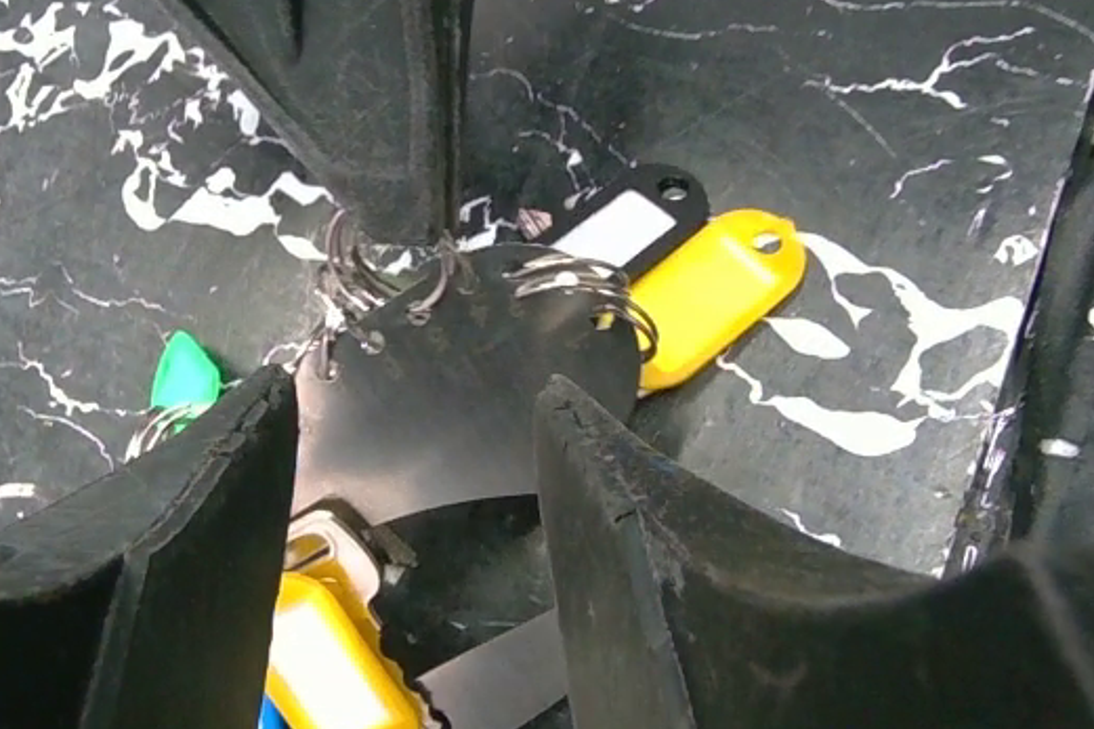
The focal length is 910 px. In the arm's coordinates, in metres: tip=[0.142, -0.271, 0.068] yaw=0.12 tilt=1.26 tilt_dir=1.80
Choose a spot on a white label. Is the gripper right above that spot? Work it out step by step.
White label: pixel (630, 219)
Where the gripper would land: (460, 425)
Gap right in the picture ≈ 0.034 m
Gap up in the picture ≈ 0.047 m
Picture right, in the arm's axes = (cos(yaw), sin(yaw)) = (cos(0.12), sin(0.12)) = (0.993, 0.120)
Picture up, in the arm's axes = (-sin(yaw), cos(yaw)) = (-0.120, 0.993)
Move = gap right × picture right + gap up × picture up = 0.034 × (0.993, 0.120) + 0.047 × (-0.120, 0.993) = (0.028, 0.051) m
Target = tip + move = (0.142, -0.271) + (0.028, 0.051) = (0.170, -0.220) m
Length of the move = √(0.028² + 0.051²) = 0.058 m
Lined up (within 0.02 m)? 0.058 ≥ 0.02, so no
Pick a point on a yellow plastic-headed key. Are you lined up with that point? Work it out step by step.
Yellow plastic-headed key: pixel (723, 280)
Where the gripper would land: (460, 425)
Gap right in the picture ≈ 0.052 m
Gap up in the picture ≈ 0.030 m
Picture right, in the arm's axes = (cos(yaw), sin(yaw)) = (cos(0.12), sin(0.12)) = (0.993, 0.120)
Picture up, in the arm's axes = (-sin(yaw), cos(yaw)) = (-0.120, 0.993)
Move = gap right × picture right + gap up × picture up = 0.052 × (0.993, 0.120) + 0.030 × (-0.120, 0.993) = (0.048, 0.036) m
Target = tip + move = (0.142, -0.271) + (0.048, 0.036) = (0.190, -0.235) m
Length of the move = √(0.048² + 0.036²) = 0.060 m
Lined up (within 0.02 m)? 0.060 ≥ 0.02, so no
